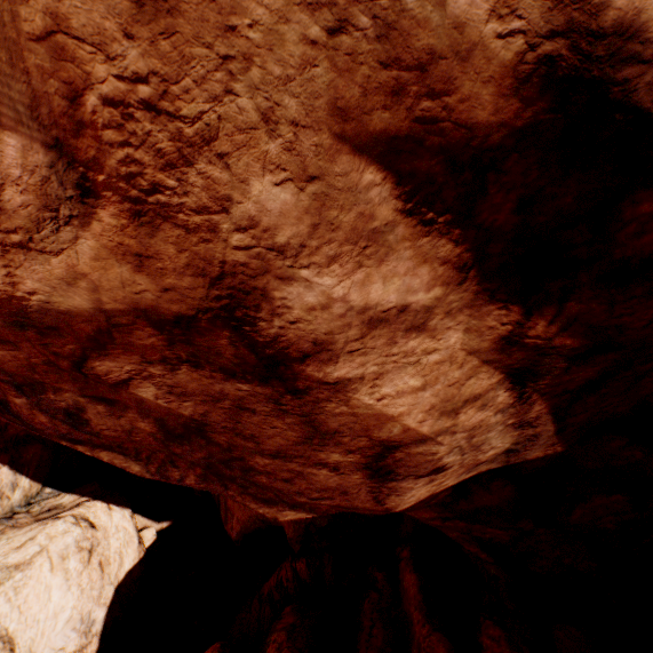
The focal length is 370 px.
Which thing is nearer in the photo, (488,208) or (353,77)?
(353,77)

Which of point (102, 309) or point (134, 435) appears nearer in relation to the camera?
point (102, 309)

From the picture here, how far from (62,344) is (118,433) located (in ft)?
5.00

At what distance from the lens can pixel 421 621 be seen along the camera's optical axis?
6.36 metres

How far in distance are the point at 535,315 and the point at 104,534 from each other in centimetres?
1210

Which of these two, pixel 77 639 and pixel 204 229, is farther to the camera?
pixel 77 639

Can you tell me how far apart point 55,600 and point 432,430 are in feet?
35.1

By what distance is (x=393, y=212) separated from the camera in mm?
1642

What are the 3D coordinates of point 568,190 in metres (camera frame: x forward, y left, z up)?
(1.51, -1.01, 0.56)

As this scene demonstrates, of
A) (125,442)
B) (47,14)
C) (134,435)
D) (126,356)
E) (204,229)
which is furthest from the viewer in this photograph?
(125,442)

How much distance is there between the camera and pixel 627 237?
1.60 meters

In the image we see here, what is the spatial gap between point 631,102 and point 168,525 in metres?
16.5

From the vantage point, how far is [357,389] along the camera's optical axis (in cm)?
230

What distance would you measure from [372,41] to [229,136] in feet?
1.90

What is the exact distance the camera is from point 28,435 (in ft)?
35.3

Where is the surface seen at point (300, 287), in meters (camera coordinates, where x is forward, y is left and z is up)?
(1.78, 0.12, 0.18)

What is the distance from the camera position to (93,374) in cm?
240

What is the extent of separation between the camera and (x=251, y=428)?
2.78 m

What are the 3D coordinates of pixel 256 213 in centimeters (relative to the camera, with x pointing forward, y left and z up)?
(156, 29, 47)

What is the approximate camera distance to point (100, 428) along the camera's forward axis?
329 cm

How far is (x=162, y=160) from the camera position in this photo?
1.42m

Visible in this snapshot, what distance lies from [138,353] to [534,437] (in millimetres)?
3359

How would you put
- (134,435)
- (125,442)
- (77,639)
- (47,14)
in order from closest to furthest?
(47,14)
(134,435)
(125,442)
(77,639)
